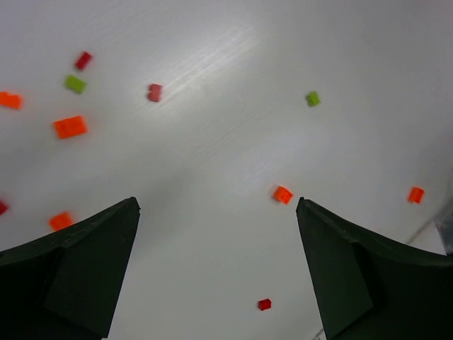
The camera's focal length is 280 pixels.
> Is the orange lego located at (68, 127)'s width under 3 centimeters?
Yes.
> distance camera the orange brick located at (61, 221)
Roughly is fine.
About 26 centimeters.
> Need depth of the small red plastic brick located at (83, 59) from the camera. Roughly is fine.
About 24 centimeters.
